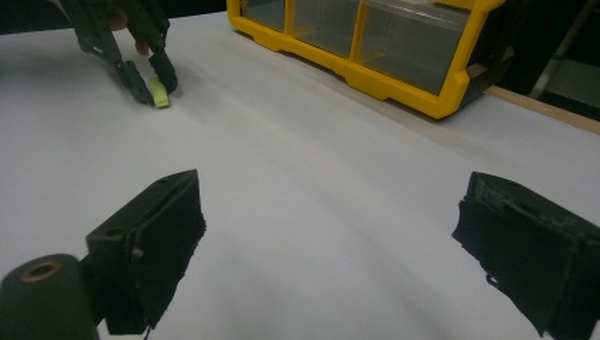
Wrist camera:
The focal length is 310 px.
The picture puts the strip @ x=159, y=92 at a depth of 310mm.
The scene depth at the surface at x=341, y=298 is 169mm.
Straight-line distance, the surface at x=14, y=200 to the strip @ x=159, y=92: 151mm.
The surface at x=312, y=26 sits 402mm from the camera.
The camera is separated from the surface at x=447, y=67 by 293mm.
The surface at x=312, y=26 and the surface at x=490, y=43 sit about 209mm from each other.
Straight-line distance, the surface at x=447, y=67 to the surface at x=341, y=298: 241mm.
